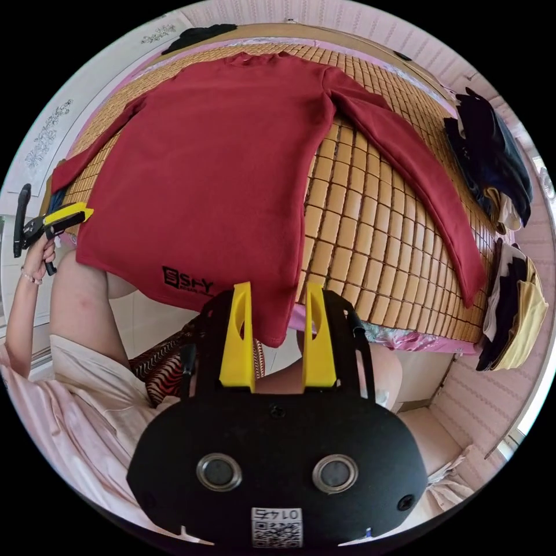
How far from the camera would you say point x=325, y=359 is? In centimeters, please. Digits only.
6.6
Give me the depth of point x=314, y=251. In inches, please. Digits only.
7.2
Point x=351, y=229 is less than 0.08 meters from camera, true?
no
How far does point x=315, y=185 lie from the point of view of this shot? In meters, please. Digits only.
0.177
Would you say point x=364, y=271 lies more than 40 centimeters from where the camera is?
no
